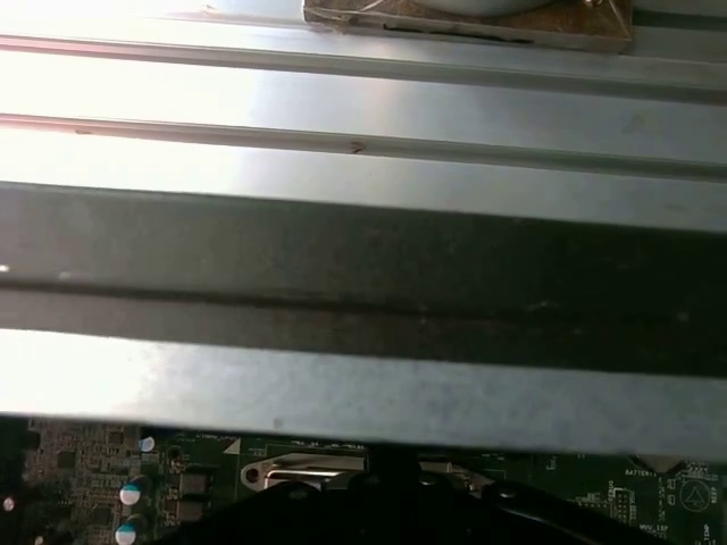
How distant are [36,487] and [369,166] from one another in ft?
0.634

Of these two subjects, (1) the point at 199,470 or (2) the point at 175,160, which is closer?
(1) the point at 199,470

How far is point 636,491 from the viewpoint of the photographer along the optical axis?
0.591 ft

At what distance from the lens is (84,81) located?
0.216 m

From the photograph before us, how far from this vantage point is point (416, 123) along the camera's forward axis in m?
0.217

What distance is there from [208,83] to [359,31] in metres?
0.078

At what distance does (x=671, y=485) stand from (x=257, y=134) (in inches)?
9.28

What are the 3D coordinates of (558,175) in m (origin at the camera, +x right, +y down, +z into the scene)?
(0.095, -0.049, 0.215)

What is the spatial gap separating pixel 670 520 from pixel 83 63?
33.1 centimetres

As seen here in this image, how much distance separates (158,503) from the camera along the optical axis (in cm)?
17.6

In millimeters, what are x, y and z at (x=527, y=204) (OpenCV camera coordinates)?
(79, -34, 212)

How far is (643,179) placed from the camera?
21.6 cm

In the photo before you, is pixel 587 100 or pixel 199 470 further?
pixel 587 100

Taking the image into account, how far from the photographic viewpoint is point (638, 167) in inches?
8.57

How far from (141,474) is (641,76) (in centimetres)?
29.2

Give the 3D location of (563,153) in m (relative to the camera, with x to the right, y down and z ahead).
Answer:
(0.097, -0.059, 0.215)

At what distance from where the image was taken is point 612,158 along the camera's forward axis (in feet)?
0.705

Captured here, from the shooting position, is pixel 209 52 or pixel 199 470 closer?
pixel 199 470

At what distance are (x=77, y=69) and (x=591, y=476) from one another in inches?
11.64

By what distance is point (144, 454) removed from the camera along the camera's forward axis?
0.584ft

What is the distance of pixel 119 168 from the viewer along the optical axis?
20.9 centimetres
